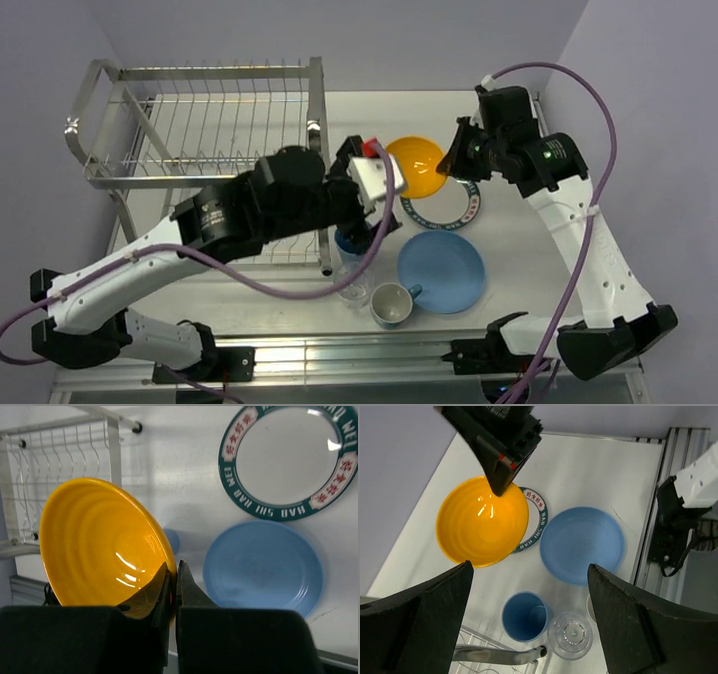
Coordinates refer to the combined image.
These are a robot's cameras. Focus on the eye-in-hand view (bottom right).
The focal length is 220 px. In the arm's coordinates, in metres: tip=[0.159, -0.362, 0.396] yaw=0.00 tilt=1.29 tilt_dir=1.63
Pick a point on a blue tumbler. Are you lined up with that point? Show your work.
Blue tumbler: pixel (525, 616)
Spot straight below the gripper: (571, 615)
Error right in the picture: about -0.095 m
Error up in the picture: about -0.006 m
Picture right, in the arm's axes = (cos(yaw), sin(yaw)) = (cos(0.00), sin(0.00)) = (1.000, 0.000)
Picture up, in the arm's axes = (-sin(yaw), cos(yaw)) = (0.000, 1.000)
Move = error right * picture right + error up * picture up = -0.095 * (1.000, 0.000) + (-0.006) * (0.000, 1.000) = (-0.095, -0.006) m
Goal = tip + move = (0.159, -0.362) + (-0.095, -0.006) = (0.064, -0.368) m
Length of the move = sqrt((-0.095)^2 + (-0.006)^2) = 0.095 m
Lined up (within 0.02 m)? 0.095 >= 0.02, so no
